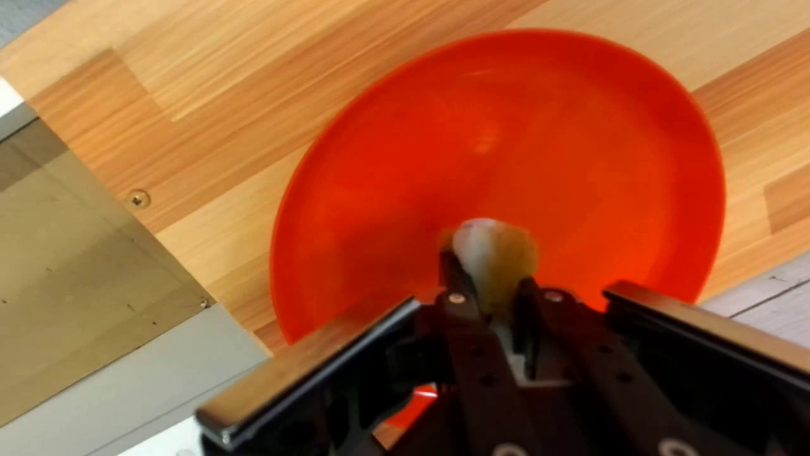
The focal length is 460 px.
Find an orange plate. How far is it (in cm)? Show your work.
Pixel: (600, 126)
Edges: (283, 198), (719, 154)
Size in pixels = √((719 - 283)² + (198 - 154)²) = 438 px
Actual size ≈ 15.9 cm
Depth = focal length · actual size / size in pixels = 460 · 15.9 / 438 = 16.7 cm
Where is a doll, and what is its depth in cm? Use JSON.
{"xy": [493, 256], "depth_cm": 15.2}
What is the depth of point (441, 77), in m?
0.161
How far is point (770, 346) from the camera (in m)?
0.098
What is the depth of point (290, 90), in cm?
16.4
